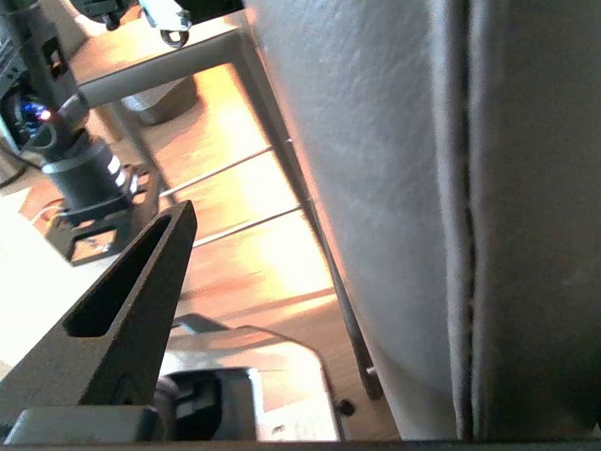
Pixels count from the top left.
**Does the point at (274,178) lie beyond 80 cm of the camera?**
yes

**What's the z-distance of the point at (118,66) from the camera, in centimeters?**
72.7 cm

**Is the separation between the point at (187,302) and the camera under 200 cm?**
yes

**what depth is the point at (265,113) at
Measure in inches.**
28.6 in

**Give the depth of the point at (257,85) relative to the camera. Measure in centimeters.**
70.2 cm

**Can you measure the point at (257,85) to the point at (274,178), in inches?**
26.3 in

